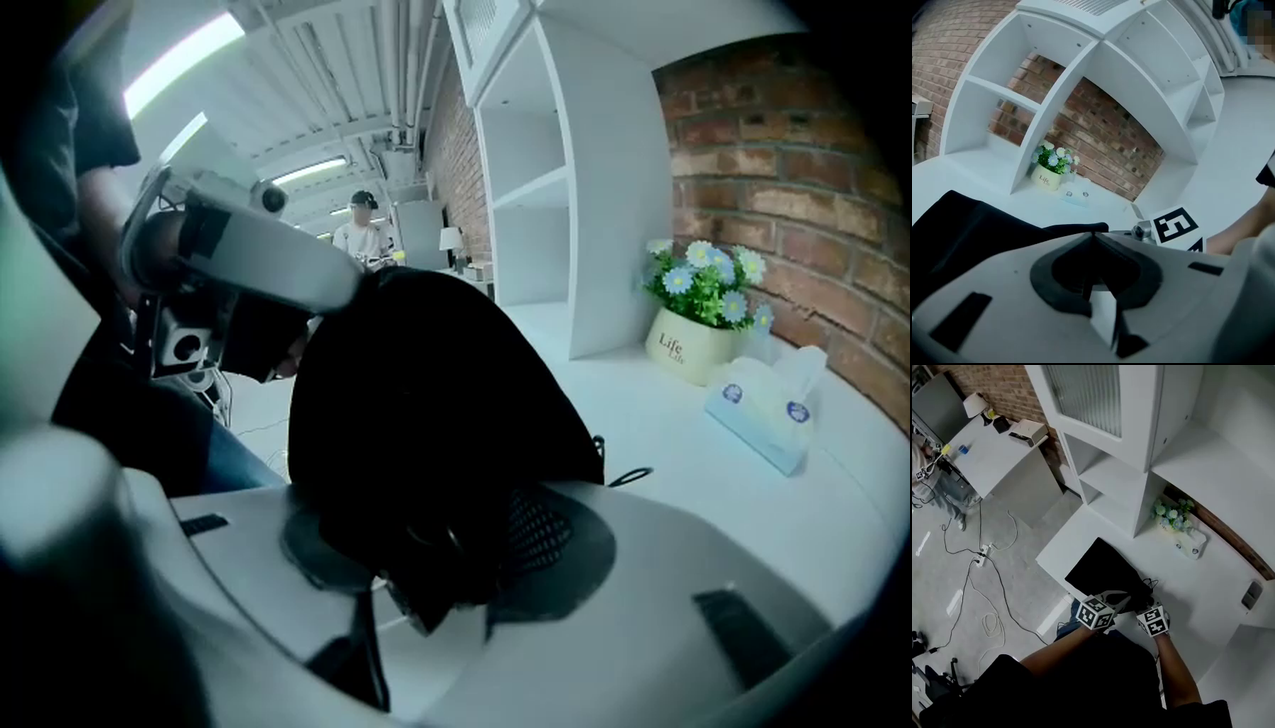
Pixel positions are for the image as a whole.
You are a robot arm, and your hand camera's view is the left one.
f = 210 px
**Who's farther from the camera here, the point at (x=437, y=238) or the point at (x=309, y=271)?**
the point at (x=437, y=238)

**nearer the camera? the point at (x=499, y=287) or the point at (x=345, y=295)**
the point at (x=345, y=295)

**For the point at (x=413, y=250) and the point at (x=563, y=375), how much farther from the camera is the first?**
around 1.874 meters

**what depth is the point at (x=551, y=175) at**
around 0.216 meters

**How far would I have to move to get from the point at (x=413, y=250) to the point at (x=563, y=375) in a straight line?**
around 2.277 meters

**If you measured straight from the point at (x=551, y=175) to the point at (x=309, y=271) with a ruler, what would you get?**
around 0.312 meters

